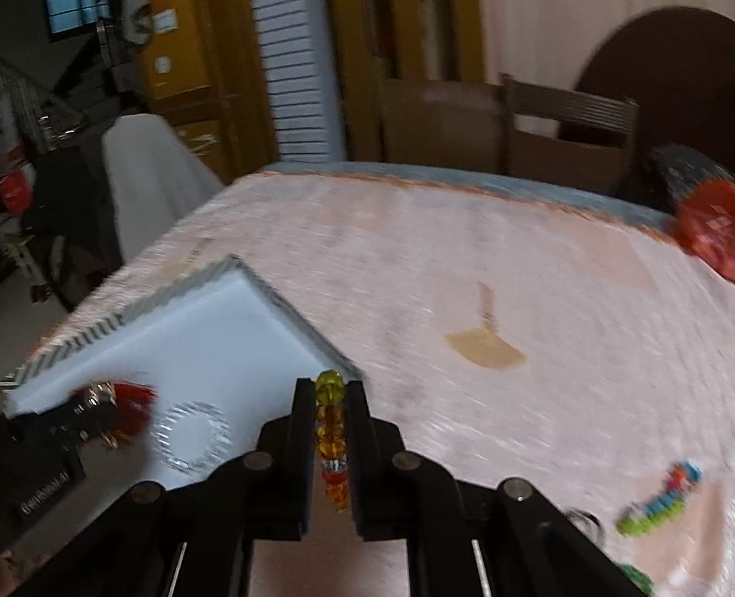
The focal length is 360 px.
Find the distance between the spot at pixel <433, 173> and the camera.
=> It's roughly 628 mm from the lens.
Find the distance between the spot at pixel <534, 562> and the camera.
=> It's roughly 47 mm from the lens.
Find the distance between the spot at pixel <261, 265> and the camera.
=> It's roughly 427 mm from the lens.
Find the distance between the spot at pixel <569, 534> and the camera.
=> It's roughly 52 mm from the lens.
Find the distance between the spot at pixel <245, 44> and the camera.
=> It's roughly 921 mm from the lens.
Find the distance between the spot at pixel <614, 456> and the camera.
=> It's roughly 214 mm from the lens.
